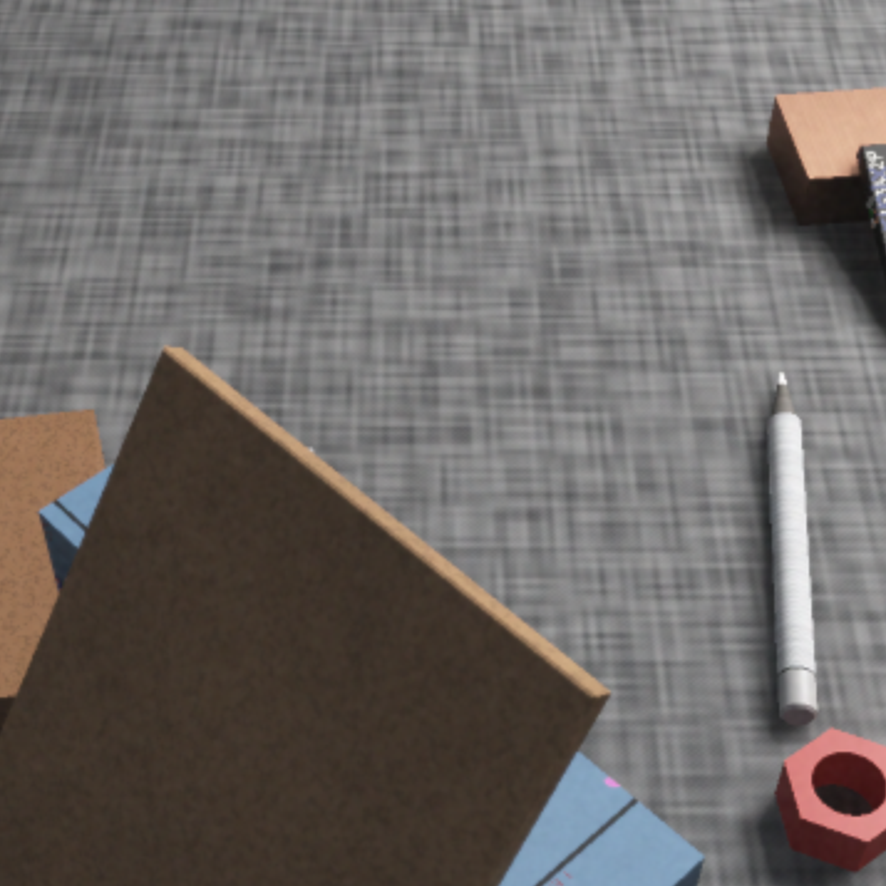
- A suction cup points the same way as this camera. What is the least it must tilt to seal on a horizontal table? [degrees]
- 44 deg
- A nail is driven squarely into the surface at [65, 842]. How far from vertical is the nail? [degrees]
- 55 deg
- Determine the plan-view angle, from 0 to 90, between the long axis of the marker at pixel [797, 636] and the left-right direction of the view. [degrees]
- 85 deg
